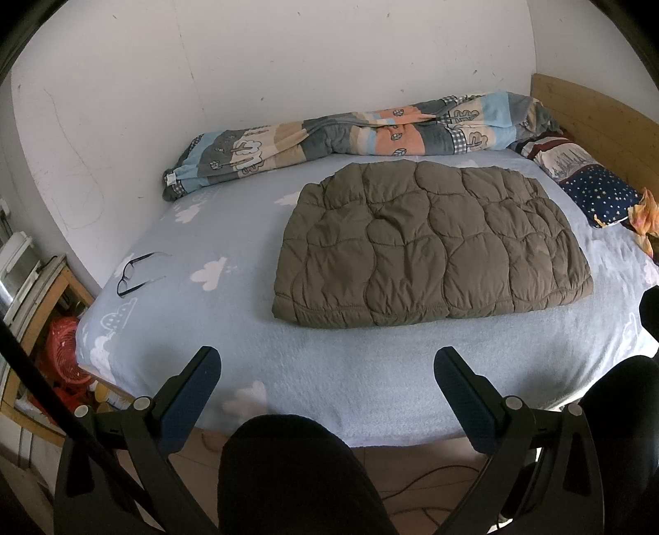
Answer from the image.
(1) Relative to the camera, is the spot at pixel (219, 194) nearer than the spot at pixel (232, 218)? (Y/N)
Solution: N
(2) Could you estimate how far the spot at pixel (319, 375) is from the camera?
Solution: 321 mm
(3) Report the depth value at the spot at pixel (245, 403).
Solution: 306 mm
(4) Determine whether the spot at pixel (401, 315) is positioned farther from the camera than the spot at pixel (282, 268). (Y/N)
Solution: N
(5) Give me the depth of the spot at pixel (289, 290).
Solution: 323 mm
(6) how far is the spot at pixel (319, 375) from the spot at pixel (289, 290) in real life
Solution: 121 mm
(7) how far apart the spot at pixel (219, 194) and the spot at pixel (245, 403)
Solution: 752 mm
